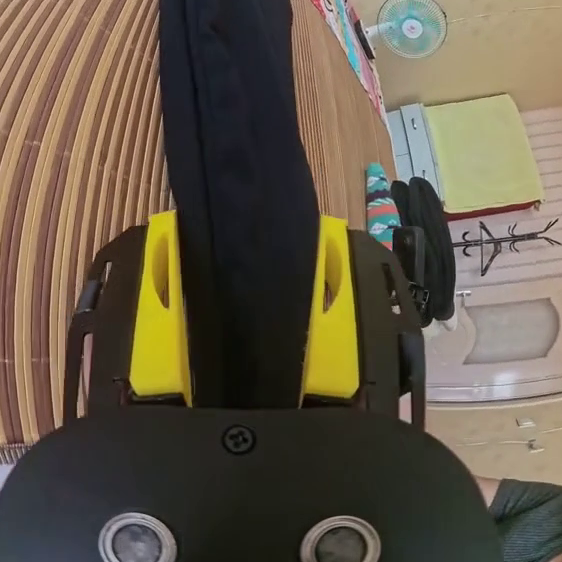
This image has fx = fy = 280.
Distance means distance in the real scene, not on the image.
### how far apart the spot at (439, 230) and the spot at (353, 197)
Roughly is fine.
10 inches.

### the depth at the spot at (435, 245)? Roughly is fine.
25 inches.

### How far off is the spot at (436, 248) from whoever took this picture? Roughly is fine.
25 inches.

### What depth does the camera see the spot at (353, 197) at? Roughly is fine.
24 inches.

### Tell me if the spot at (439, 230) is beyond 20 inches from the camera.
Yes.

